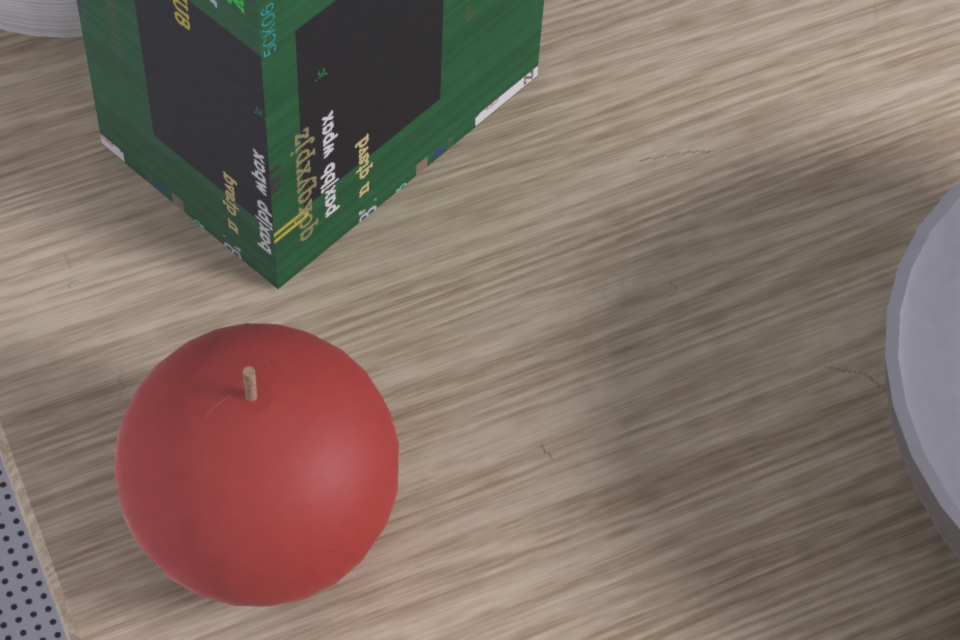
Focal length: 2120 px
Estimate how far the spot at pixel 485,304 lies from the spot at pixel 529,5 in the physical scene. Roughly is fine. -> The segment joining the spot at pixel 529,5 and the spot at pixel 485,304 has a length of 8 cm.
Please tell me the depth of the spot at pixel 449,3 as seen from the camera. Roughly is fine. -> Along the camera's viewing axis, the spot at pixel 449,3 is 52 cm out.
Report the depth value at the spot at pixel 662,160. Roughly is fine. -> Along the camera's viewing axis, the spot at pixel 662,160 is 57 cm out.
What distance is the spot at pixel 529,5 from the camera at? Roughly is fine. -> The z-distance from the camera to the spot at pixel 529,5 is 55 cm.
Compare the spot at pixel 307,512 with the spot at pixel 67,63: which one is closer to the camera? -> Measured from the camera, the closer of the spot at pixel 307,512 and the spot at pixel 67,63 is the spot at pixel 307,512.
